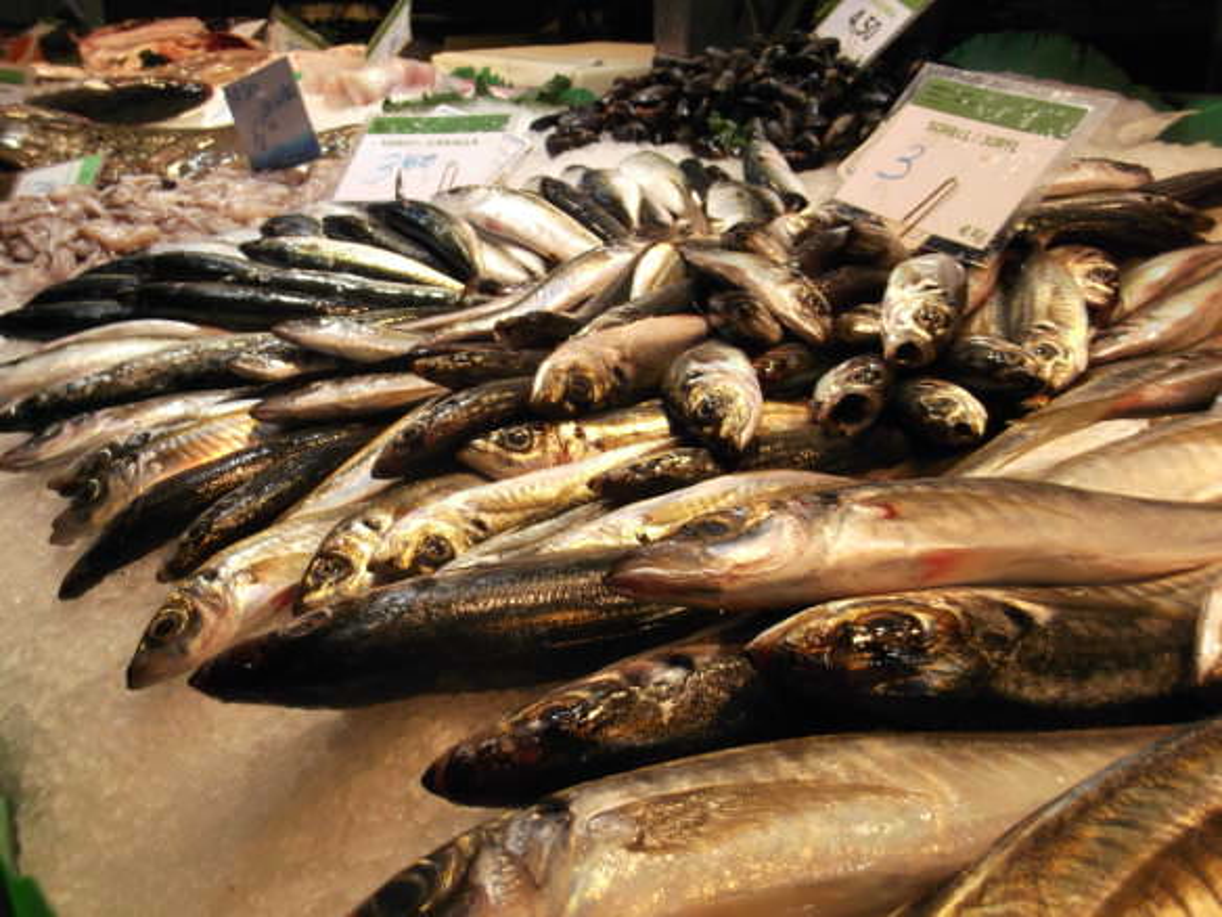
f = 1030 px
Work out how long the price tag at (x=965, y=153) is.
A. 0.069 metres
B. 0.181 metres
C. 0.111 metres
B.

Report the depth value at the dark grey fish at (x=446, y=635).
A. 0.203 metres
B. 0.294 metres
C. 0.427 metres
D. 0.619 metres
C.

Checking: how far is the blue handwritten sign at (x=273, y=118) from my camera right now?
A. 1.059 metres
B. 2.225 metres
A.

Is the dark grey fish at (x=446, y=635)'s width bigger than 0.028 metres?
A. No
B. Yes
B.

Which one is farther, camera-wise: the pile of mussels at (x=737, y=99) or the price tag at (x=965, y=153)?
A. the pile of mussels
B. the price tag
A.

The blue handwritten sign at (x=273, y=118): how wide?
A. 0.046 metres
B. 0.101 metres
B.

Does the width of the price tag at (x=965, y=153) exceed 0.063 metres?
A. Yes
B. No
A.

